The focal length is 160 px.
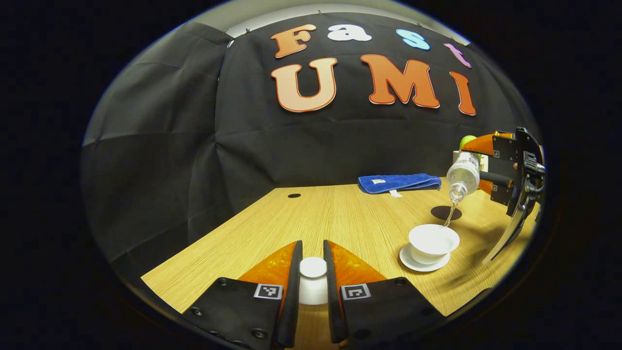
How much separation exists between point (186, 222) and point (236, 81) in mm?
789

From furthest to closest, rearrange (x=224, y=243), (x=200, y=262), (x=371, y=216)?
(x=371, y=216) > (x=224, y=243) > (x=200, y=262)

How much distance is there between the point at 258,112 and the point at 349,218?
64.0 centimetres

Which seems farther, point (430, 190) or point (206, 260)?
point (430, 190)

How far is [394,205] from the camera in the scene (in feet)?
1.446

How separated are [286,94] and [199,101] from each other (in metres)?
0.420

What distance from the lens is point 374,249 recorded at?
0.816ft

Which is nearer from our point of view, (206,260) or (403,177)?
(206,260)

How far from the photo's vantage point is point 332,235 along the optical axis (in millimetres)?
325

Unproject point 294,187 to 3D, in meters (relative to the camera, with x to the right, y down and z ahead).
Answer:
(-0.084, 0.058, 0.775)

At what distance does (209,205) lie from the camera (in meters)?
0.594

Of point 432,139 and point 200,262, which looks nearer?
point 200,262

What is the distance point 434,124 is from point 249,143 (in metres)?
0.871

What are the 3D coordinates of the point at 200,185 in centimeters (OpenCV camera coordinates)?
(-48.5, 4.0, 55.6)

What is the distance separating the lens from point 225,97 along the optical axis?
601 mm

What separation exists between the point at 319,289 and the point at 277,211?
441 mm

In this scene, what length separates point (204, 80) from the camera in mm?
480

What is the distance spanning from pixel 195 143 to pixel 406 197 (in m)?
0.882

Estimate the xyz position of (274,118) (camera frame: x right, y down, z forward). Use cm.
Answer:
(-17.0, -30.6, 65.0)

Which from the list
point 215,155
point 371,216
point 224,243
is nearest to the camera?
point 224,243

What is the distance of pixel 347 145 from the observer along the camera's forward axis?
65.3 centimetres

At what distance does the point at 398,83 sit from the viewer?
489 mm

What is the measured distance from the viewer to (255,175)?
2.430 ft
